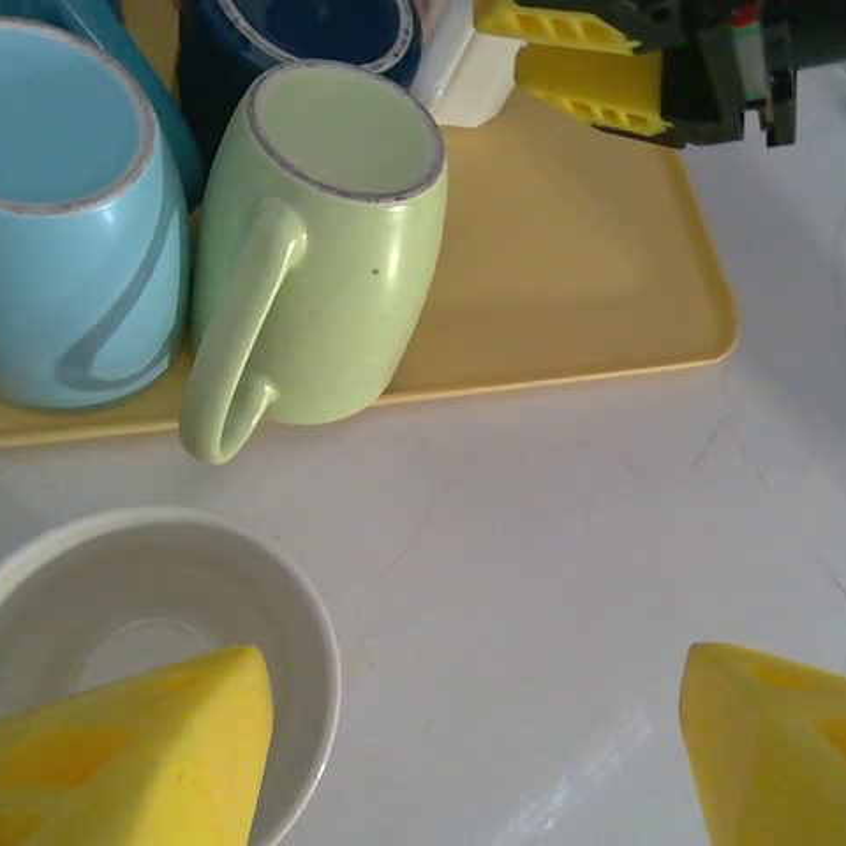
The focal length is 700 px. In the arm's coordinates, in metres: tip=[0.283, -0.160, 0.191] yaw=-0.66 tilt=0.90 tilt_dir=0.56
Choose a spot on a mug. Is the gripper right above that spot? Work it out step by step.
Mug: pixel (328, 180)
Spot straight below the gripper: (347, 687)
Error right in the picture: about -0.015 m
Error up in the picture: about 0.126 m
Picture right, in the arm's axes = (cos(yaw), sin(yaw)) = (cos(-0.66), sin(-0.66)) = (0.790, -0.613)
Picture up, in the arm's axes = (-sin(yaw), cos(yaw)) = (0.613, 0.790)
Move = error right * picture right + error up * picture up = -0.015 * (0.790, -0.613) + 0.126 * (0.613, 0.790) = (0.065, 0.109) m
New position = tip + move = (0.283, -0.160) + (0.065, 0.109) = (0.348, -0.051) m
Length of the move = sqrt(0.065^2 + 0.109^2) = 0.127 m
Lined up (within 0.02 m)? 0.127 >= 0.02, so no
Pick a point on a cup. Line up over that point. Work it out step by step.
Cup: pixel (230, 39)
Spot straight below the gripper: (347, 687)
Error right in the picture: about -0.047 m
Error up in the picture: about 0.194 m
Picture right, in the arm's axes = (cos(yaw), sin(yaw)) = (cos(-0.66), sin(-0.66)) = (0.790, -0.613)
Picture up, in the arm's axes = (-sin(yaw), cos(yaw)) = (0.613, 0.790)
Move = error right * picture right + error up * picture up = -0.047 * (0.790, -0.613) + 0.194 * (0.613, 0.790) = (0.082, 0.182) m
New position = tip + move = (0.283, -0.160) + (0.082, 0.182) = (0.365, 0.022) m
Length of the move = sqrt(0.082^2 + 0.182^2) = 0.200 m
Lined up before moving (within 0.02 m)? 0.200 >= 0.02, so no
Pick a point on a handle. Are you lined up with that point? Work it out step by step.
Handle: pixel (226, 400)
Spot straight below the gripper: (347, 687)
Error right in the picture: about -0.033 m
Error up in the picture: about 0.080 m
Picture right, in the arm's axes = (cos(yaw), sin(yaw)) = (cos(-0.66), sin(-0.66)) = (0.790, -0.613)
Picture up, in the arm's axes = (-sin(yaw), cos(yaw)) = (0.613, 0.790)
Move = error right * picture right + error up * picture up = -0.033 * (0.790, -0.613) + 0.080 * (0.613, 0.790) = (0.023, 0.083) m
New position = tip + move = (0.283, -0.160) + (0.023, 0.083) = (0.306, -0.077) m
Length of the move = sqrt(0.023^2 + 0.083^2) = 0.086 m
Lined up (within 0.02 m)? 0.086 >= 0.02, so no
